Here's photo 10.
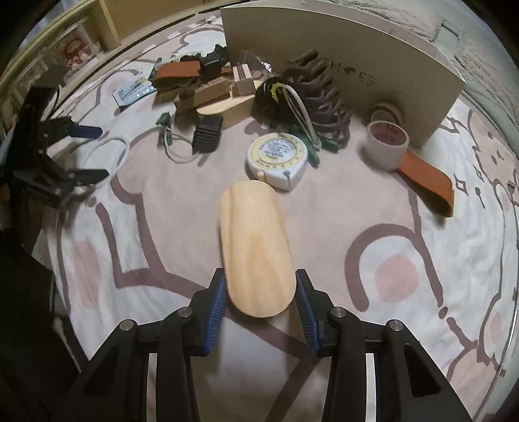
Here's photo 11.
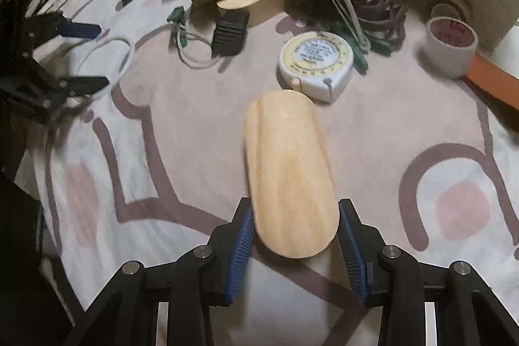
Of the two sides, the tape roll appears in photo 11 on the right.
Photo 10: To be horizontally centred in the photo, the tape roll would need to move left.
